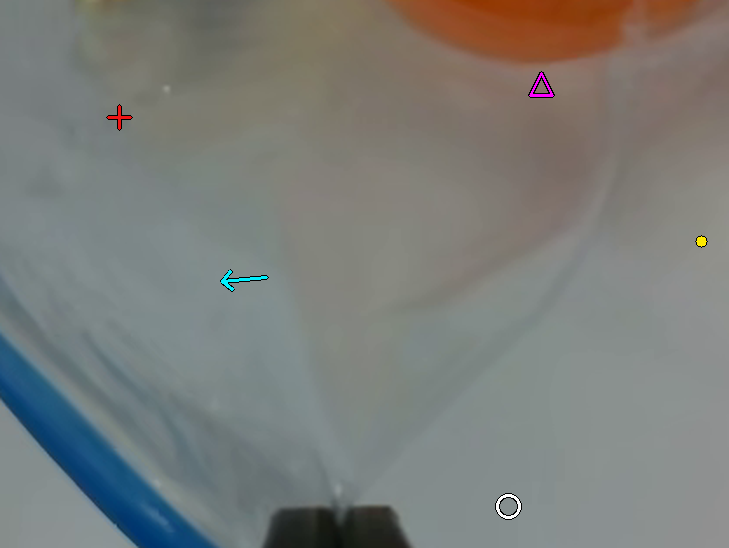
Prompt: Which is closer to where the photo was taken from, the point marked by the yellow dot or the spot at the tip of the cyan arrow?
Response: The point marked by the yellow dot, it seems.

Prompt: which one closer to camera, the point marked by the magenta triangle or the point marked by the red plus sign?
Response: The closer one is the point marked by the magenta triangle.

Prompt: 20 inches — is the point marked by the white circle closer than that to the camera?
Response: Yes.

